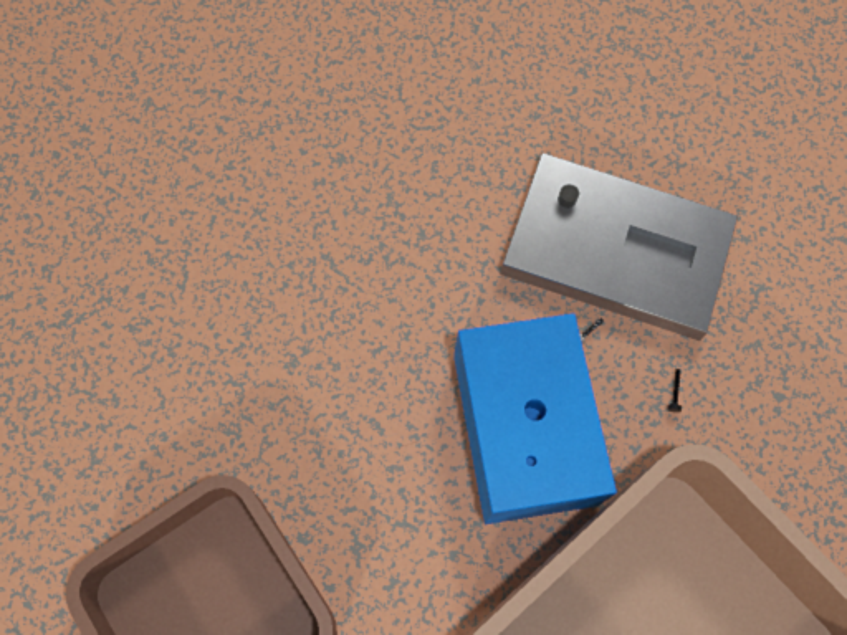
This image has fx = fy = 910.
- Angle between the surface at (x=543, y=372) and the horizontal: 0 degrees
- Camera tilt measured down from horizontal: 70 degrees
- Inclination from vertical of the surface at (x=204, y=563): 90 degrees
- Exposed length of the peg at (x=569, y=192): 0.008 metres
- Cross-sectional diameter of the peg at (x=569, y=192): 0.011 metres
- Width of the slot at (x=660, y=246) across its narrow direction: 0.014 metres
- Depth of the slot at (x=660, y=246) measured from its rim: 0.007 metres
